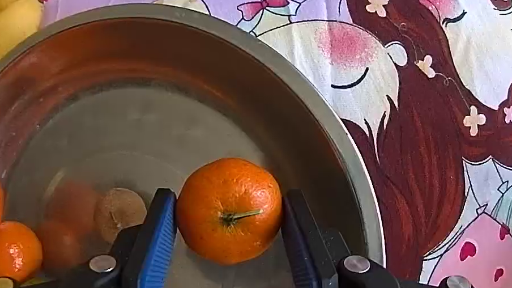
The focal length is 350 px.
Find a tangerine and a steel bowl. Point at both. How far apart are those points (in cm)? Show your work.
Tangerine: pixel (229, 202), depth ≈ 10.7 cm
Steel bowl: pixel (128, 97), depth ≈ 17.5 cm
Difference in the image plane ≈ 6.2 cm
Depth difference = 17.5 − 10.7 = 6.8 cm
Distance = √(difference in the image plane² + depth difference²) = √(6.2² + 6.8²) = 9.2 cm
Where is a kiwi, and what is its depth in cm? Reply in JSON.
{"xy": [119, 209], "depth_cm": 13.9}
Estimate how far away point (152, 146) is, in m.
0.168
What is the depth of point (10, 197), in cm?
17.5
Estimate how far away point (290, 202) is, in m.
0.108
